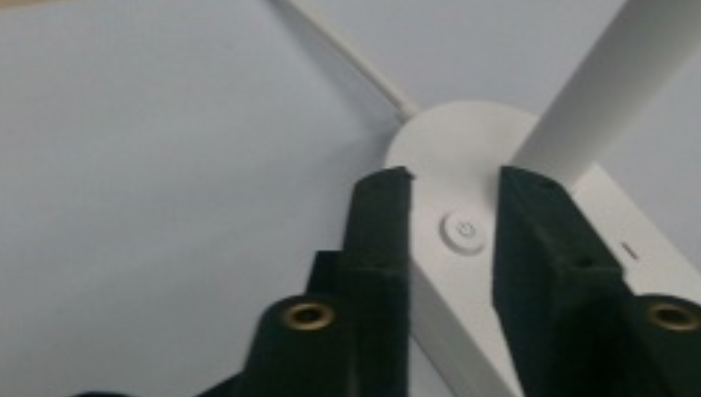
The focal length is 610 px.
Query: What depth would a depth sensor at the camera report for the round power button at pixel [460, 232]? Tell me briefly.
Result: Depth: 20.1 centimeters.
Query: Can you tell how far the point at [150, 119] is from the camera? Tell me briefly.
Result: The depth is 23.5 centimeters.
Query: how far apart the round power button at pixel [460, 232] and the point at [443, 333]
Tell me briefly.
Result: 3.3 centimeters
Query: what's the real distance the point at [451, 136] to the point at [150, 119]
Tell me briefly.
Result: Estimated: 11.4 centimeters.
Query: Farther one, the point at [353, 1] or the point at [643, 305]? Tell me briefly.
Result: the point at [353, 1]
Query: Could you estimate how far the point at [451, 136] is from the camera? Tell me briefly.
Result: Looks like 22.8 centimeters.
